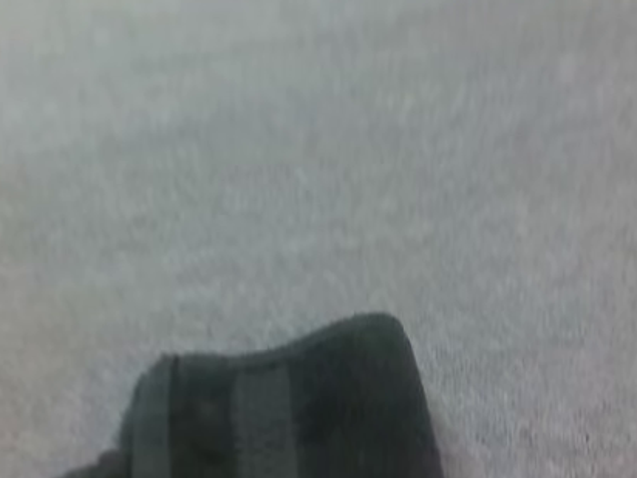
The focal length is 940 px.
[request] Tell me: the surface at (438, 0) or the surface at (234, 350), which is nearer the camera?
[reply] The surface at (234, 350).
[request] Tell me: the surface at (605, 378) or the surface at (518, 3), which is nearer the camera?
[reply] The surface at (605, 378).
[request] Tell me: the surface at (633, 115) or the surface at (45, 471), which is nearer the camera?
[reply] The surface at (45, 471).
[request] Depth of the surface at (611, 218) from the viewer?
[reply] Roughly 0.447 m.
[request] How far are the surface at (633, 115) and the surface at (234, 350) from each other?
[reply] Roughly 0.231 m.
